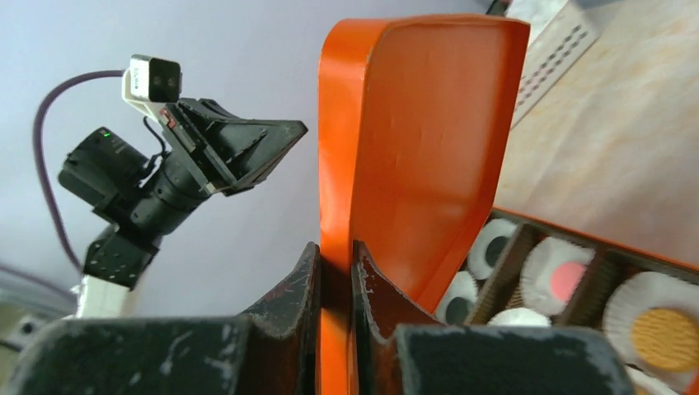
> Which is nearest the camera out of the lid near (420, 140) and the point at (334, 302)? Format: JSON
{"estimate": "point at (334, 302)"}
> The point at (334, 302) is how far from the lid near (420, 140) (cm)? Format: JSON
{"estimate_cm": 10.9}
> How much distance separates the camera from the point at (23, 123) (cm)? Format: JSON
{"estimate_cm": 65.1}
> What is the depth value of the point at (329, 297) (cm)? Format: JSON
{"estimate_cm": 8.8}
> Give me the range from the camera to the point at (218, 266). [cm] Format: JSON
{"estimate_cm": 80.9}
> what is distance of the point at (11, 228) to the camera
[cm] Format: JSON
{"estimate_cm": 70.3}
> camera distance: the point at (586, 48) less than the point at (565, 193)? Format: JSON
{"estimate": false}
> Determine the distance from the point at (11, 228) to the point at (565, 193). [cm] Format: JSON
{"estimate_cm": 98.1}
